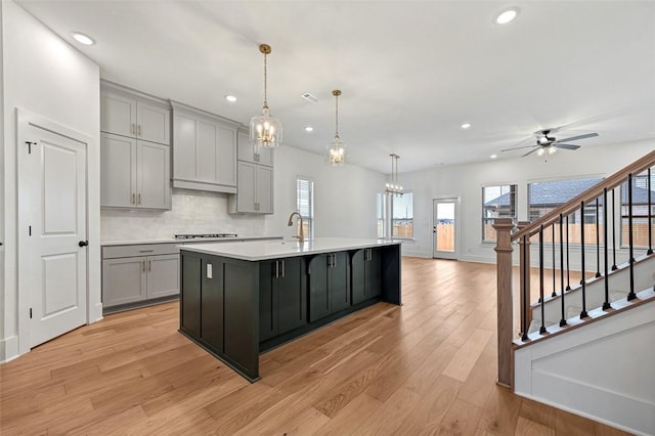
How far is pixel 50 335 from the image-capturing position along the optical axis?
8.97ft

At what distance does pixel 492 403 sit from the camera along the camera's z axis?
1.78m

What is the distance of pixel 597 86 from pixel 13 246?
21.8 ft

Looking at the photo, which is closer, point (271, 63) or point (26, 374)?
point (26, 374)

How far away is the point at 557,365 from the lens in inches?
70.1

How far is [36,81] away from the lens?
2.62m

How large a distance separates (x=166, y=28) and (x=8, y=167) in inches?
72.1

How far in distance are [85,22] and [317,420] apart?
3.84m

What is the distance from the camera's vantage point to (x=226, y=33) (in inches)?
104

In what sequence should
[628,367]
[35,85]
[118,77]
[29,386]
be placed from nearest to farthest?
1. [628,367]
2. [29,386]
3. [35,85]
4. [118,77]

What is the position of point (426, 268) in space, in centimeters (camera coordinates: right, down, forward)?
(249, 128, 698)

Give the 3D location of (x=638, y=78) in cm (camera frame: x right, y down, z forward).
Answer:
(380, -171, 339)

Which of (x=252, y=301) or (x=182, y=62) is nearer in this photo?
(x=252, y=301)

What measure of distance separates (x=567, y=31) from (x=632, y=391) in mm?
2955

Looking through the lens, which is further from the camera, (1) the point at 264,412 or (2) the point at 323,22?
(2) the point at 323,22

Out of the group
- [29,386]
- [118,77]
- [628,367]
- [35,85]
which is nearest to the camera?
[628,367]

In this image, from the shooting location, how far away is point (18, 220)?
8.02 feet

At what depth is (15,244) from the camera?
7.95 ft

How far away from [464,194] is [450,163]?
1.05m

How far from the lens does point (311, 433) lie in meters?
1.54

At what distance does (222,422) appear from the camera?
64.1 inches

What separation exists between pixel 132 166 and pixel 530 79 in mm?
5364

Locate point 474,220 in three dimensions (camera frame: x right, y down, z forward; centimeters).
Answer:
(437, 8, 823)
